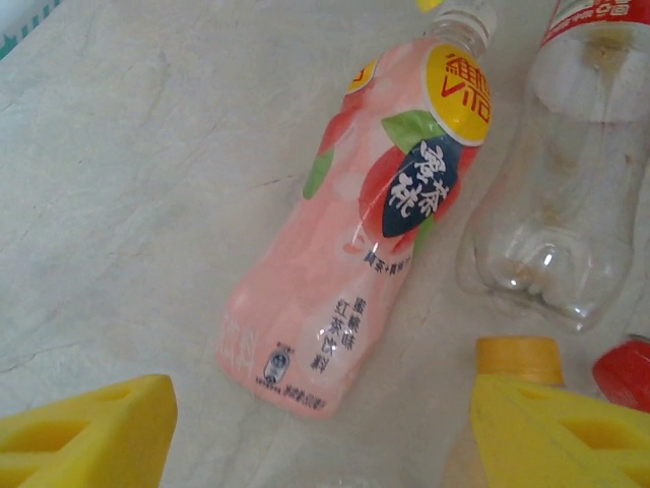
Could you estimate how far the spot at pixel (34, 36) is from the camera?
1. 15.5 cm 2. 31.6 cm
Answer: 2
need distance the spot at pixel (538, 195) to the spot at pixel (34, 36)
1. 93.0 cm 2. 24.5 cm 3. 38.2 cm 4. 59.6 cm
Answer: 3
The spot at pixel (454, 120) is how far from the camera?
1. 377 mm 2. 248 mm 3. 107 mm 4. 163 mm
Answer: 4
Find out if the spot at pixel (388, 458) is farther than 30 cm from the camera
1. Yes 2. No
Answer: 2
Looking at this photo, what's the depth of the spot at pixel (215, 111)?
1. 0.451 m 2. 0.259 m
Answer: 2
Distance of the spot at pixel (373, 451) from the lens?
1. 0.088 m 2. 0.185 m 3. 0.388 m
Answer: 2
